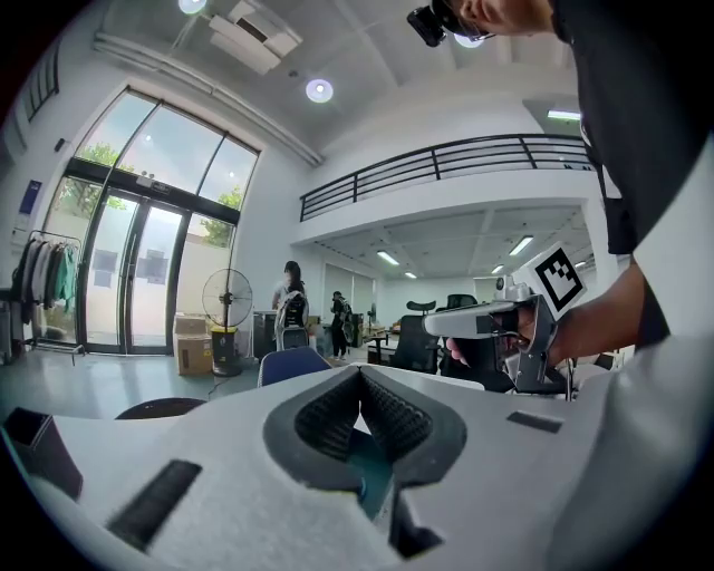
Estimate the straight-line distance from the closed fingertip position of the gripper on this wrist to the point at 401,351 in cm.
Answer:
184.5

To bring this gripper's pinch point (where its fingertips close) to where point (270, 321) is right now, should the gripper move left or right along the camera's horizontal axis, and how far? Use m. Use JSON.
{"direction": "left", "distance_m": 1.420}

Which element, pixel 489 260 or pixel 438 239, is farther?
pixel 489 260

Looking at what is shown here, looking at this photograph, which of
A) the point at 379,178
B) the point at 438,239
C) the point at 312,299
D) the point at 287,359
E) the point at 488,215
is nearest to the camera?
the point at 287,359

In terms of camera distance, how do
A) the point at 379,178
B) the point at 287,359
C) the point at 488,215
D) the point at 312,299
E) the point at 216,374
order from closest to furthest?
1. the point at 287,359
2. the point at 216,374
3. the point at 488,215
4. the point at 379,178
5. the point at 312,299

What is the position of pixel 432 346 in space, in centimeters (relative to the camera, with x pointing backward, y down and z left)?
(-126.9, 52.4, -61.8)

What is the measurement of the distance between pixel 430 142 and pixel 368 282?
5.460 m

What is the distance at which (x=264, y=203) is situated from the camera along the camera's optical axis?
3327mm

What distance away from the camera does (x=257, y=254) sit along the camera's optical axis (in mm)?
3220

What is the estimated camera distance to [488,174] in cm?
176.4

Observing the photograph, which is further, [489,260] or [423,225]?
[489,260]

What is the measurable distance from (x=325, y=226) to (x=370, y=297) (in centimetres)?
447.0

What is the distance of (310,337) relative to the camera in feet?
11.183

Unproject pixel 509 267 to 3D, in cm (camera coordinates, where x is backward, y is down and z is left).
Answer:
(-479.9, -56.2, -544.5)

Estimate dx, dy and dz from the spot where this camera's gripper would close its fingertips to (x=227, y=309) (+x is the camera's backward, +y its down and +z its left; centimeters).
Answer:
(-205.3, 35.3, 197.9)

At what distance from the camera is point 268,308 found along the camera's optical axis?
3.379m

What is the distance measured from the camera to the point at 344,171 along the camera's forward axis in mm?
3610

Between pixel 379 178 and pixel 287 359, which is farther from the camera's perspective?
pixel 379 178

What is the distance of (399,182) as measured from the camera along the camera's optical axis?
9.065 ft

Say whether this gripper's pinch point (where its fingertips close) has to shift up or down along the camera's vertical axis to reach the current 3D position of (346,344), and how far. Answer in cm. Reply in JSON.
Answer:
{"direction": "down", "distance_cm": 147.7}

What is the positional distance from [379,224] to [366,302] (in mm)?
4516

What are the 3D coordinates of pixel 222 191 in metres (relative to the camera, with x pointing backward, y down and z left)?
(-2.693, -1.915, 2.807)

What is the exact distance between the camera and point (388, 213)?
8.523ft

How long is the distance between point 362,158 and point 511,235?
3.808 metres

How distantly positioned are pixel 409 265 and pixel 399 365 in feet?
15.407

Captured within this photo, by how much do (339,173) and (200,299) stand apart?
13.337ft

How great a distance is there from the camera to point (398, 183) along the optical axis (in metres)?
2.802
